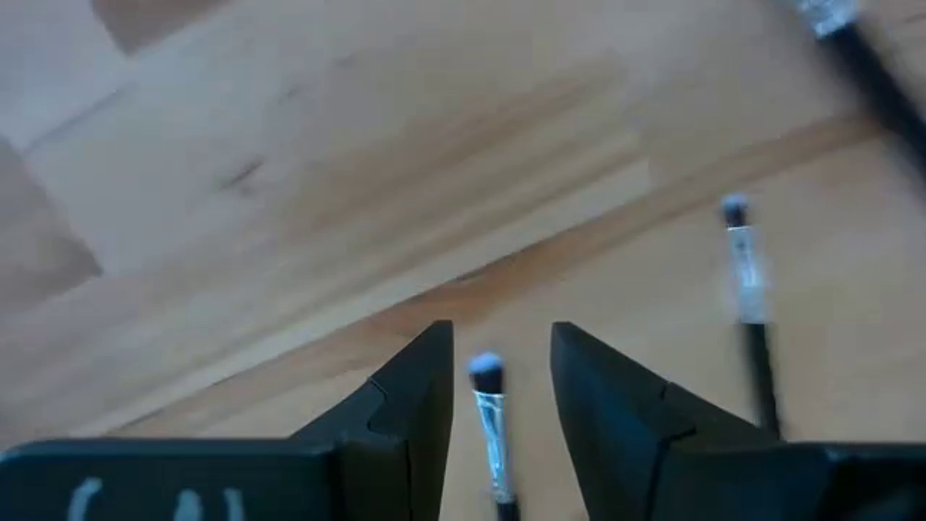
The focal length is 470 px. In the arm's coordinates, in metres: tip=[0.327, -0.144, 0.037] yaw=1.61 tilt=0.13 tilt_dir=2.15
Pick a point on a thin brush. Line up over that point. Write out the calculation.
Thin brush: pixel (489, 413)
Spot straight below the gripper: (486, 294)
Offset right in the image ≈ 0.002 m
Offset up in the image ≈ -0.044 m
Image right, in the arm's axes = (cos(yaw), sin(yaw)) = (cos(1.61), sin(1.61)) = (-0.039, 0.999)
Image up, in the arm's axes = (-sin(yaw), cos(yaw)) = (-0.999, -0.039)
Move = offset right × image right + offset up × image up = 0.002 × (-0.039, 0.999) + (-0.044) × (-0.999, -0.039) = (0.044, 0.004) m
Target = tip + move = (0.327, -0.144) + (0.044, 0.004) = (0.371, -0.140) m
Length of the move = √(0.044² + 0.004²) = 0.044 m
Lined up to begin with (within 0.02 m)? 0.044 ≥ 0.02, so no
